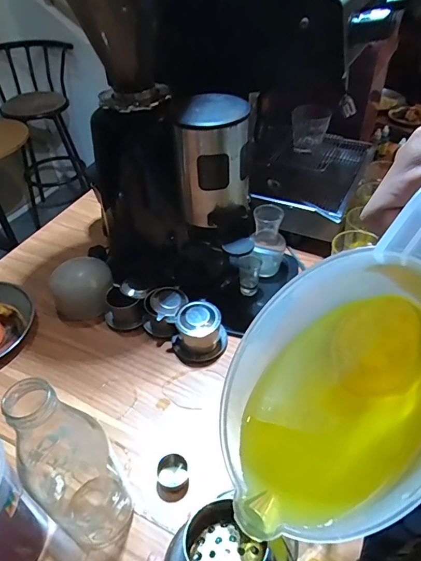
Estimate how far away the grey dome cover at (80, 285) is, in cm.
75.0
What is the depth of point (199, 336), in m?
0.630
